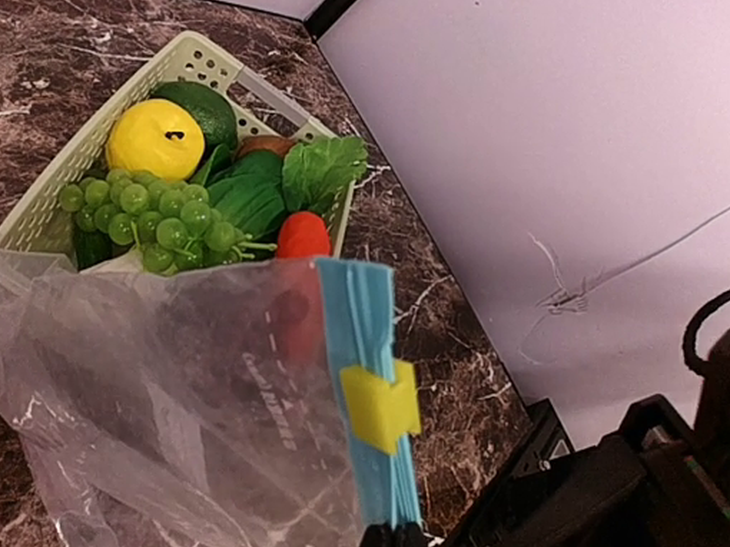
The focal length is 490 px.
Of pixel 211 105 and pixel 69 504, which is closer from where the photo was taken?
pixel 69 504

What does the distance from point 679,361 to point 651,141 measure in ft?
0.97

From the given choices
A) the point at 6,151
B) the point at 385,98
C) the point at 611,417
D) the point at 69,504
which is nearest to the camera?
the point at 69,504

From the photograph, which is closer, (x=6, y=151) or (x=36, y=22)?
(x=6, y=151)

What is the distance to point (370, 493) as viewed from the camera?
86 mm

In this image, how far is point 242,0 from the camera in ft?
2.11

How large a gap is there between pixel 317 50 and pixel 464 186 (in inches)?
12.27

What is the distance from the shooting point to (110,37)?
0.43 meters

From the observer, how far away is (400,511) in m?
0.08

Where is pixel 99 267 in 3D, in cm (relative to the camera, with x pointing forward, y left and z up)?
(26.2, 15.7, 0.4)

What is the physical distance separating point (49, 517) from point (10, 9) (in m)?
0.45

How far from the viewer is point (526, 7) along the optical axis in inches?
23.31

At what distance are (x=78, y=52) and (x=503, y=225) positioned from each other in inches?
22.79

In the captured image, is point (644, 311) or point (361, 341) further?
point (644, 311)

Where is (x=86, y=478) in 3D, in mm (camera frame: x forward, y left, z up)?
(244, 168, -121)

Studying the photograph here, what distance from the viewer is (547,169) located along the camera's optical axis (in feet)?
2.06

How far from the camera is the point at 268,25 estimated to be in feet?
2.13

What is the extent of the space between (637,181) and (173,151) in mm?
539

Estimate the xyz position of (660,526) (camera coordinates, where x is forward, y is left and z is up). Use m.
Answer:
(0.123, -0.094, -0.081)

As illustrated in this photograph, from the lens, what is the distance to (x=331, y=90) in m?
0.68

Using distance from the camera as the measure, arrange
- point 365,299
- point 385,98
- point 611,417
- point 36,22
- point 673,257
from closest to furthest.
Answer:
point 365,299
point 36,22
point 673,257
point 611,417
point 385,98

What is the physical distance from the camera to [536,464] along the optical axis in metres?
0.58

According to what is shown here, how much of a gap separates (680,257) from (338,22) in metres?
0.66
